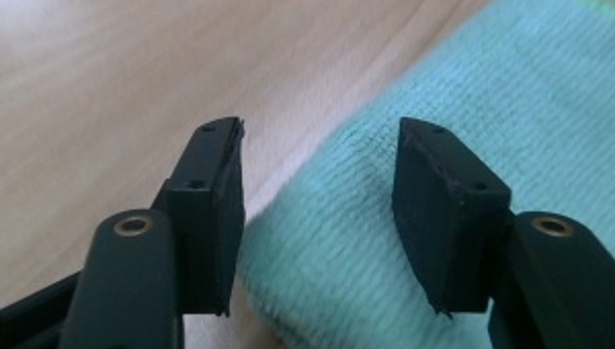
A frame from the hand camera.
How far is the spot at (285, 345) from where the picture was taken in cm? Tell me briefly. Looks like 11.4 cm.
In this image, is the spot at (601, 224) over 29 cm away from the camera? nope
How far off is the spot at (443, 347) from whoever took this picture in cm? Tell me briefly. 9.4 cm from the camera.
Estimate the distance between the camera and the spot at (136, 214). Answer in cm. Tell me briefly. Around 7.5 cm.
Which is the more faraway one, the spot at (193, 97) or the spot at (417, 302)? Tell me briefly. The spot at (193, 97) is the more distant one.
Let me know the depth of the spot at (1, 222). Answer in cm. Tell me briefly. 12.4 cm or so.
